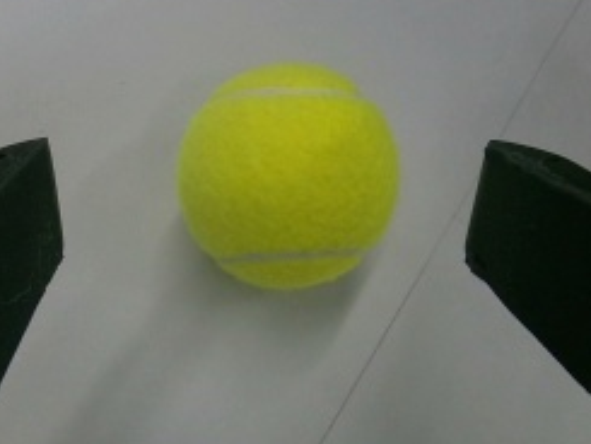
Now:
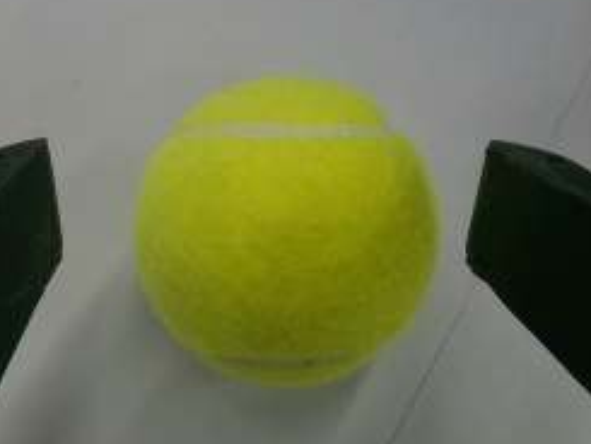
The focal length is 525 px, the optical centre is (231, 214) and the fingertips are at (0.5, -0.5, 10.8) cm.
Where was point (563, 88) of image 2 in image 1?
[512, 94]
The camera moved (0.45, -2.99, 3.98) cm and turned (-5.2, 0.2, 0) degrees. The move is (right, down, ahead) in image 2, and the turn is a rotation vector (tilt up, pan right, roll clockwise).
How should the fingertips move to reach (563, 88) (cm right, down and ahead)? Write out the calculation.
Same point in image 1: (512, 94)
Lens distortion: small
Without the rotation = (512, 94) rotated by (5.2, -0.2, 0) degrees = (517, 43)
Disparity in x = 517 - 563 = -46 px
Pixels from centre = 517 - 231 = 286 px
Depth = (focal length × move right - pixels from centre × move ahead) / disparity = (525 × 0.45 - 286 × 3.98) / (-46) = (236.25 - 1138.28) / (-46) = -902.03 / (-46) = 19.6 cm
Right of the camera ≈ 12.5 cm
Down from the camera ≈ -4.8 cm
Offset = (right, down, depth) - fingertips = (12.5, -4.8, 19.6) - (0.5, -0.5, 10.8) = (12.0, -4.3, 8.8) cm
If I closed now, would that point be between the fingertips? no
